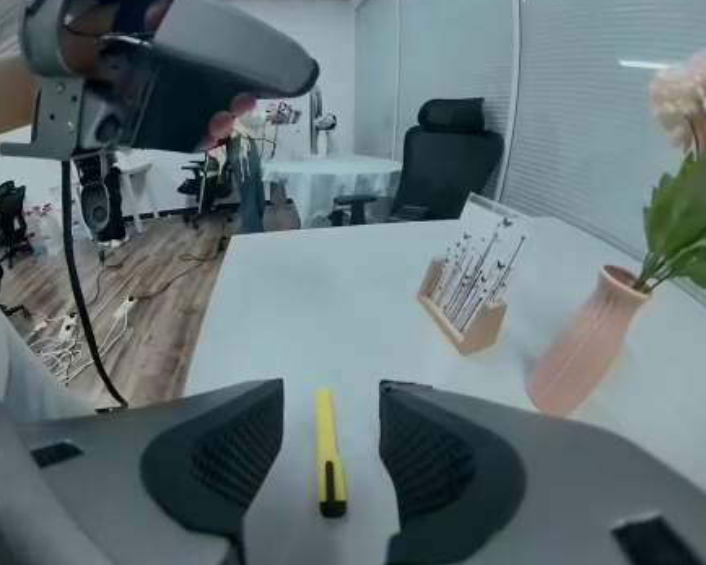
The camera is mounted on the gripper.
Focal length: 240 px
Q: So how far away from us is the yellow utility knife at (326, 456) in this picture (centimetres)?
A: 15.5
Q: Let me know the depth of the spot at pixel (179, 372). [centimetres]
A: 100.3
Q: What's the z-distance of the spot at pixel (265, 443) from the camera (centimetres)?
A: 8.7
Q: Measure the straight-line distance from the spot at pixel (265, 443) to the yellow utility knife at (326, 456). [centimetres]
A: 9.1
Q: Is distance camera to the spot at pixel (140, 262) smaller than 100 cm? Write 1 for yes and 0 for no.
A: 0
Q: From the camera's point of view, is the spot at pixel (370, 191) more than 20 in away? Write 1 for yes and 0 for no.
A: 1
